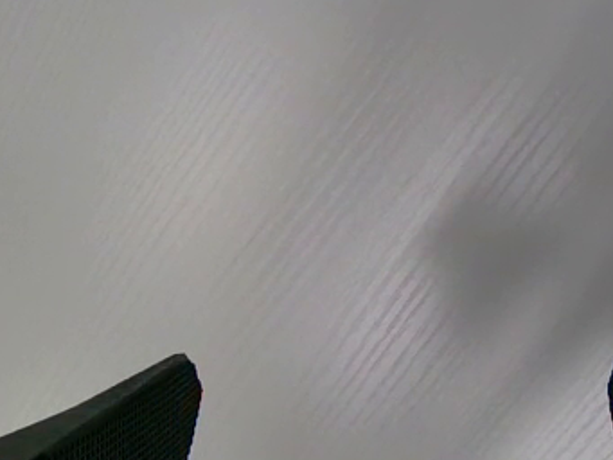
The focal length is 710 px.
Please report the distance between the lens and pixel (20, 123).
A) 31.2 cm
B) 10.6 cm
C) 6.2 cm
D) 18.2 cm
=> A) 31.2 cm
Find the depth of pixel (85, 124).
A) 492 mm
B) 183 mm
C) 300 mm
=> C) 300 mm
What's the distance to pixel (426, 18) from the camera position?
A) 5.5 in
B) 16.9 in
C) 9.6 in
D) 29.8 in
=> C) 9.6 in
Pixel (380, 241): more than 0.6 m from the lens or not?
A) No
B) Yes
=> A) No
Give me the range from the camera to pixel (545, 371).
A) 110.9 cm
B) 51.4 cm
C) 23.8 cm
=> C) 23.8 cm
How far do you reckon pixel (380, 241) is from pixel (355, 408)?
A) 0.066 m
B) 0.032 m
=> A) 0.066 m
